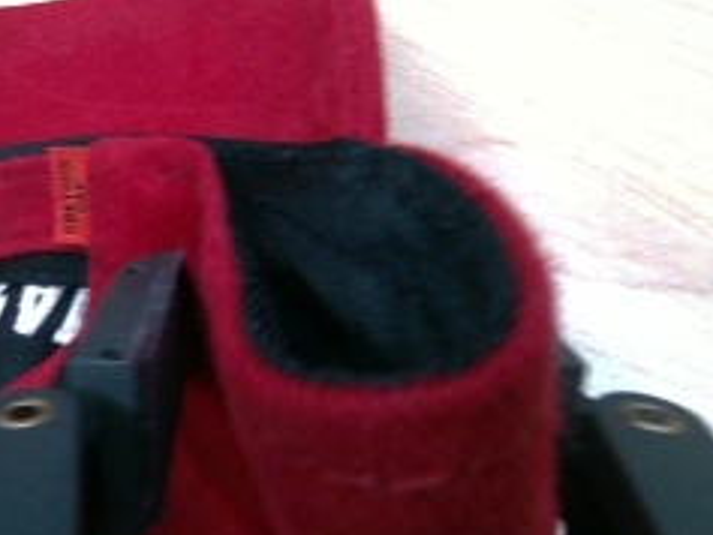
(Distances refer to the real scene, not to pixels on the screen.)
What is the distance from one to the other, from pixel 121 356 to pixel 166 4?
0.127 meters

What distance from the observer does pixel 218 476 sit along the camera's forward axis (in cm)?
9.2

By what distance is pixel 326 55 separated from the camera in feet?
0.466

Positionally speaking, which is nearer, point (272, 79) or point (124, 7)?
point (272, 79)

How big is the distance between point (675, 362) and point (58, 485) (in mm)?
102

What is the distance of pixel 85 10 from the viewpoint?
17.2 cm

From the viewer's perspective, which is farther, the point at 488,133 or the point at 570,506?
the point at 488,133

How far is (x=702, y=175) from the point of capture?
0.137 metres

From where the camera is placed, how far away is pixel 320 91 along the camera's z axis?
0.458 ft

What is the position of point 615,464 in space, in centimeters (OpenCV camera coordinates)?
(2.5, 1.9, 6.8)

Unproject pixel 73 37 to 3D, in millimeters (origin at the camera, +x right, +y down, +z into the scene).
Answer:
(-76, -62, 167)

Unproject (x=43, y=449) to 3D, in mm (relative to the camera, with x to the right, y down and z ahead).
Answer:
(-30, 18, 58)

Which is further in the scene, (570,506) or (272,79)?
(272,79)

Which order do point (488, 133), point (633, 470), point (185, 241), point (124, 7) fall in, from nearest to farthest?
1. point (633, 470)
2. point (185, 241)
3. point (488, 133)
4. point (124, 7)

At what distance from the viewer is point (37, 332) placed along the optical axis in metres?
0.109

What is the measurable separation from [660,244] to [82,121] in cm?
12.6

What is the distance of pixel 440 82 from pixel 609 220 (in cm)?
4.9

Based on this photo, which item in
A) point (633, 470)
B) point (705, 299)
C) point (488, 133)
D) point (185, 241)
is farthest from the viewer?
point (488, 133)

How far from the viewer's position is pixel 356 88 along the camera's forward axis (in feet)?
0.428

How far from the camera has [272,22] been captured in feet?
0.517

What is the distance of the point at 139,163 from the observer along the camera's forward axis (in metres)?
0.106

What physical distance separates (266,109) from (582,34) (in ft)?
0.242
